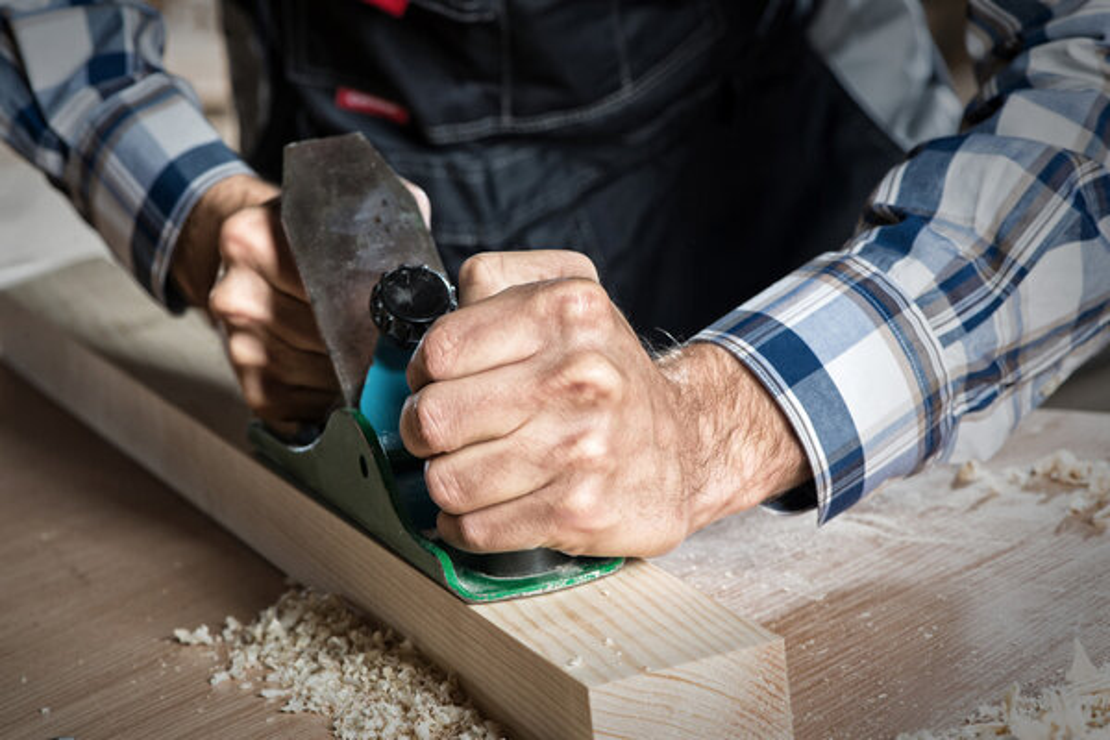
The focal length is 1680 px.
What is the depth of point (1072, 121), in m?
0.73
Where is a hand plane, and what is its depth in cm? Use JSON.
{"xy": [369, 363], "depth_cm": 69.6}
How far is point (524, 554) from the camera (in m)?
0.63
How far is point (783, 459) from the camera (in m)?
0.67
